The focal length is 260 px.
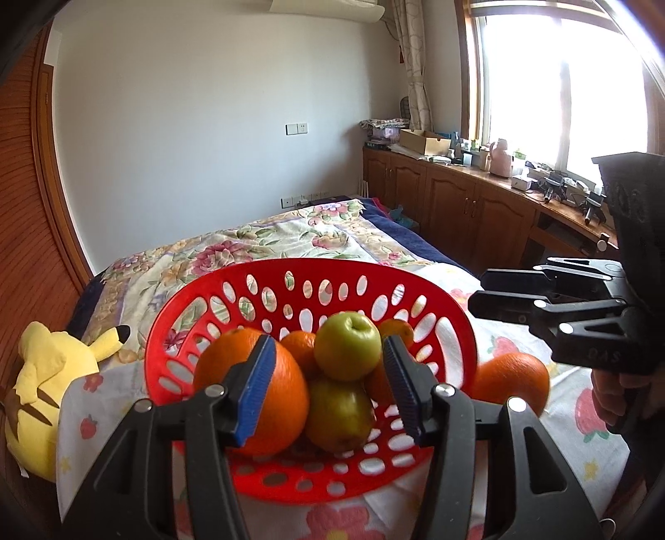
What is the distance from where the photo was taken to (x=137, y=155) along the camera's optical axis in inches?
49.70

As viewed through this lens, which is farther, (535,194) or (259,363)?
(535,194)

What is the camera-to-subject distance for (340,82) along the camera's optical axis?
161.3 centimetres

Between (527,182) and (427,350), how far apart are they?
1.312 meters

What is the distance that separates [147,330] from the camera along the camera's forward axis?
0.638 meters

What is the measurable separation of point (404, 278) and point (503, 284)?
9.6 centimetres

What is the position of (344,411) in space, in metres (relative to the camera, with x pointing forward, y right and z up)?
(0.159, 0.009, -0.093)

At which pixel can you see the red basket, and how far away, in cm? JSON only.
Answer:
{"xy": [452, 307], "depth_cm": 18.4}

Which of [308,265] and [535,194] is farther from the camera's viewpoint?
[535,194]

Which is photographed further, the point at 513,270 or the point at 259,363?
the point at 513,270

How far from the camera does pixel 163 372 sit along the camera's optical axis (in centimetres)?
15.2

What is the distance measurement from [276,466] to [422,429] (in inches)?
5.20

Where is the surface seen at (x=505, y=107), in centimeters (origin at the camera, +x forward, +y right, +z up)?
(117.6, 121.8, 117.7)

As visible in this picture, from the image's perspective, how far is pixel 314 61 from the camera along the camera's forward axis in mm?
1439

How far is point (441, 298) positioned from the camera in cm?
19.8

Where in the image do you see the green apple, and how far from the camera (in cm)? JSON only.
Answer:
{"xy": [347, 347], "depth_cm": 16.1}

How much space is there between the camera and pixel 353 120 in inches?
72.77

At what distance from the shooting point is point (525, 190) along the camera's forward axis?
976 millimetres

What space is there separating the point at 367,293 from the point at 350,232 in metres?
0.885
